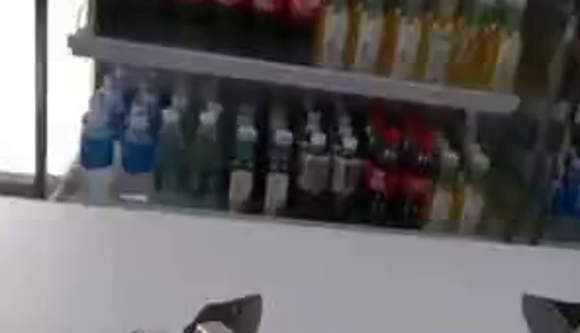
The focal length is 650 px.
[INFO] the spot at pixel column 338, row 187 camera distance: 135.9 centimeters
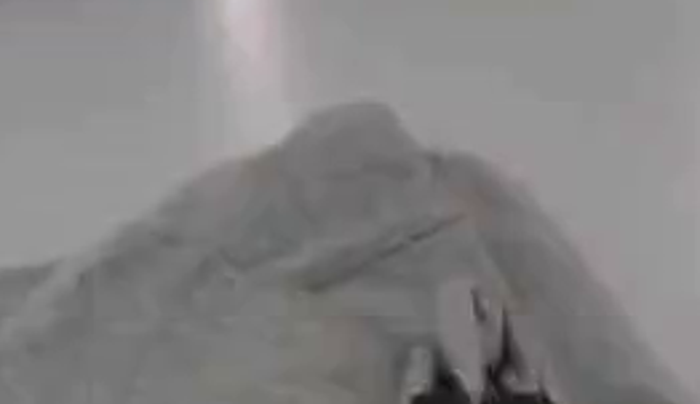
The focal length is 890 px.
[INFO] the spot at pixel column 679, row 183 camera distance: 27.5 centimeters
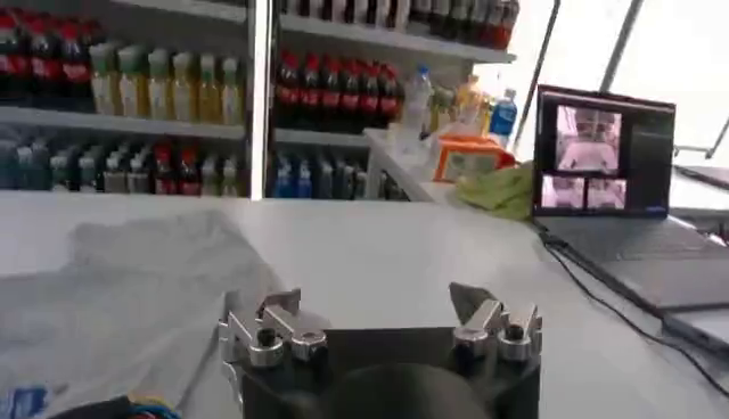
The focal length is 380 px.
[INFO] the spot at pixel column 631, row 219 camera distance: 75.1 centimeters
